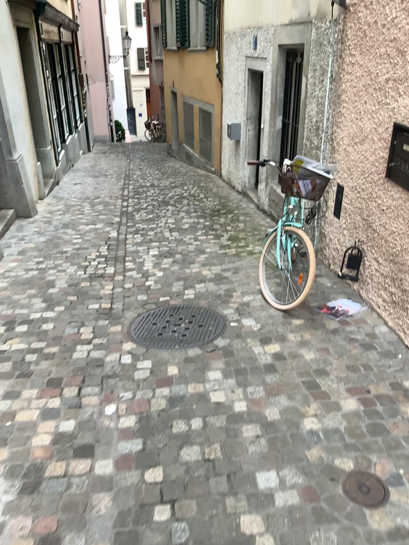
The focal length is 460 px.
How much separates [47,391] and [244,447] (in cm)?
117

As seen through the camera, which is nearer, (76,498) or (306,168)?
(76,498)

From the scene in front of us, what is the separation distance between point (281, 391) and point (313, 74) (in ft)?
10.3

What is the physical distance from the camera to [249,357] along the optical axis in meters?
2.85

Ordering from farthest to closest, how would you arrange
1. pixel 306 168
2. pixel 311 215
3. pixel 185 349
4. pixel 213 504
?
1. pixel 311 215
2. pixel 306 168
3. pixel 185 349
4. pixel 213 504

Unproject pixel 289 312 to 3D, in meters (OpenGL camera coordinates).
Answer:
(0.64, -0.35, -3.39)

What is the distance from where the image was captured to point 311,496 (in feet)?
6.08

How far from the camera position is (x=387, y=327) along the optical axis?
3109mm

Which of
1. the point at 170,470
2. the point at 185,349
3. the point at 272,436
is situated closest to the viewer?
the point at 170,470

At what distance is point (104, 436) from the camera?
224cm

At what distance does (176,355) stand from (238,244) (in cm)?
216

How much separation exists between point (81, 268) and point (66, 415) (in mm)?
2247

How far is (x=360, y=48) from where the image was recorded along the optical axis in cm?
337

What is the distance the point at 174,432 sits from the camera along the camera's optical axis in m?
2.25

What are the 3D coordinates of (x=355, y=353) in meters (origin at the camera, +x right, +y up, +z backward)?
(0.94, -0.54, -2.81)

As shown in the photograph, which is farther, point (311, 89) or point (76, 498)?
point (311, 89)

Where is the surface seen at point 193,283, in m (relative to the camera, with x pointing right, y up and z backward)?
(-0.09, -0.15, -4.06)

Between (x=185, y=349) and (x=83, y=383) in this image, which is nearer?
(x=83, y=383)

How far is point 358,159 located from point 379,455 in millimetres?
2227

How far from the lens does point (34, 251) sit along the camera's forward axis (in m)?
4.89

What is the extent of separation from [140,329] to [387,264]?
179 centimetres

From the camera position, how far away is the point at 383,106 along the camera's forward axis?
303cm

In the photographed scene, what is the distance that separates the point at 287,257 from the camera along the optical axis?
428 centimetres
